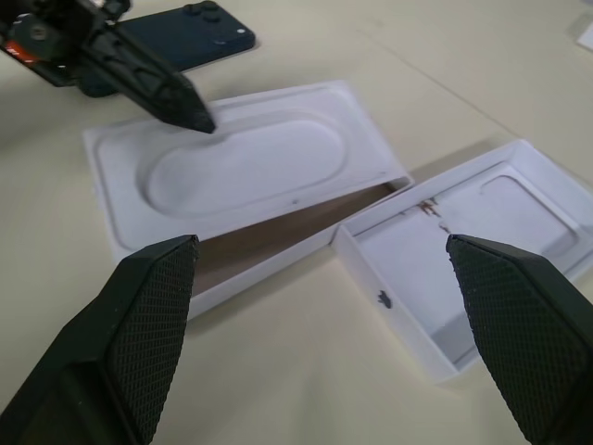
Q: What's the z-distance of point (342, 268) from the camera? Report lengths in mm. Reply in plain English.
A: About 207 mm.
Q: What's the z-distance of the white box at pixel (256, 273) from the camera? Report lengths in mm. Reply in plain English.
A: About 192 mm.
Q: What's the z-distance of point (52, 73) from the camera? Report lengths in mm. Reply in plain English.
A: About 193 mm.
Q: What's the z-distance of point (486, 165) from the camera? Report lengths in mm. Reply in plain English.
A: About 263 mm.
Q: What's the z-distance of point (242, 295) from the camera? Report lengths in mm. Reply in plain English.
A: About 192 mm.
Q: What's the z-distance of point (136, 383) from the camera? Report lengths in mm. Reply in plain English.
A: About 63 mm.
